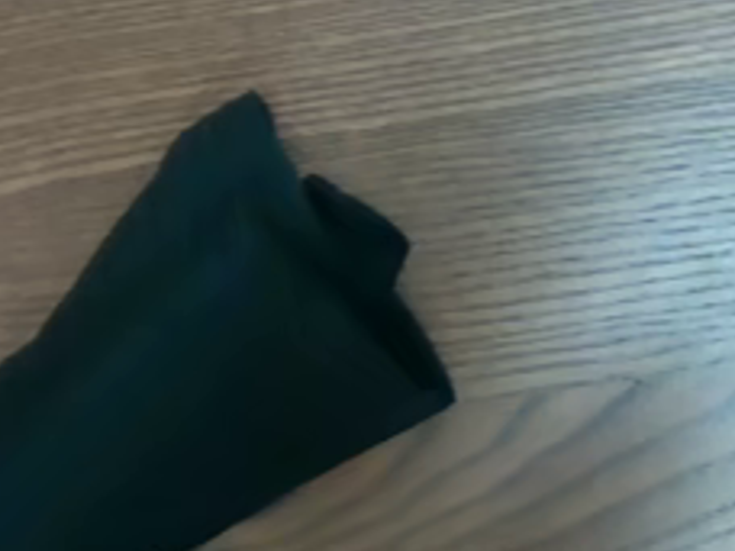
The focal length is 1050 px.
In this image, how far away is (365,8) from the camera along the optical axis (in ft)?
1.109

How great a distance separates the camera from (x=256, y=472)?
30.9 cm

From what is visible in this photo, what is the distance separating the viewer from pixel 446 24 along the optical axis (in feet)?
1.092

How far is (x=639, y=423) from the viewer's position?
315mm

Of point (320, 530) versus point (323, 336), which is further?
point (320, 530)

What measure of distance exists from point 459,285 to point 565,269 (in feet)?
0.110

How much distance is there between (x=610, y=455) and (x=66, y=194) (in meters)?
0.188

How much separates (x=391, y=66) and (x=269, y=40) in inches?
1.54

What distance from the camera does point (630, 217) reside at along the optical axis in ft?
1.044

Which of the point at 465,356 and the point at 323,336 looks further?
the point at 465,356

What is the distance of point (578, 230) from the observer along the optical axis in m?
0.322

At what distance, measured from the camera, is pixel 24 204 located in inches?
14.02

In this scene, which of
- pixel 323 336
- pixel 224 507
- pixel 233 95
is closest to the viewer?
pixel 323 336

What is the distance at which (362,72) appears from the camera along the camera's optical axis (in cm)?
33.7

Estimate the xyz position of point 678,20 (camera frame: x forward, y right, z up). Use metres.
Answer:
(0.318, 0.097, 0.080)

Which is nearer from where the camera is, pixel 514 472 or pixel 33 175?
pixel 514 472

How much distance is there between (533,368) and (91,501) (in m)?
0.130

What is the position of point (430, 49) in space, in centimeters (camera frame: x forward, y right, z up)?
(33.3, 2.1, 7.1)

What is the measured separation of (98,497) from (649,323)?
165 millimetres

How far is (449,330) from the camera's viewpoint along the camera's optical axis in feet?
1.077

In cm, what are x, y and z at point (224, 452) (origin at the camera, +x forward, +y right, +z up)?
(30.4, -3.8, -4.9)

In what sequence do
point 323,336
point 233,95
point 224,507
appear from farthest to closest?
1. point 233,95
2. point 224,507
3. point 323,336

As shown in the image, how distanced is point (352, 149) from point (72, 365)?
4.05 inches
